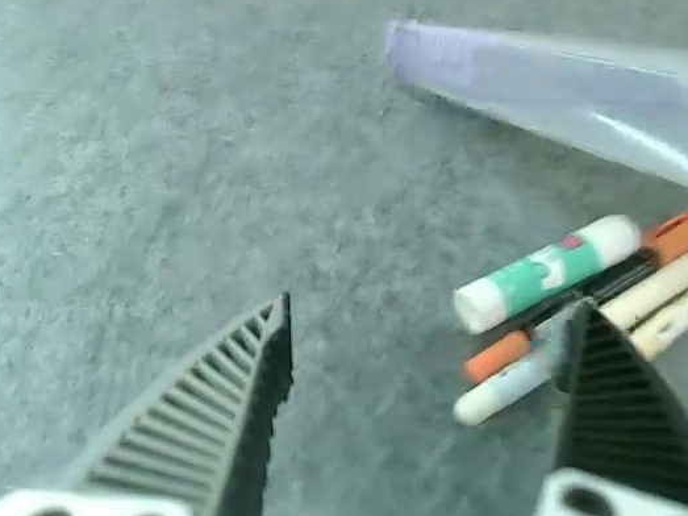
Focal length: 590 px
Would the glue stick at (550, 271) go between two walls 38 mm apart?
yes
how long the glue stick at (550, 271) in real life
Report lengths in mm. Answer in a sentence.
Lengthwise, the glue stick at (550, 271) comes in at around 88 mm.
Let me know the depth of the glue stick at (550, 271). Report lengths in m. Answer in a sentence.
The range from the camera to the glue stick at (550, 271) is 0.240 m.
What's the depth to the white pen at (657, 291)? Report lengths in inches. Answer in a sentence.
Seen from the camera, the white pen at (657, 291) lies at a depth of 9.6 in.
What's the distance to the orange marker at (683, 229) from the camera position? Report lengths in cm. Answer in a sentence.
Seen from the camera, the orange marker at (683, 229) lies at a depth of 26.1 cm.
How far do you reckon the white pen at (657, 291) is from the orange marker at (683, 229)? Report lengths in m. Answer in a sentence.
A straight line from the white pen at (657, 291) to the orange marker at (683, 229) would be 0.037 m long.
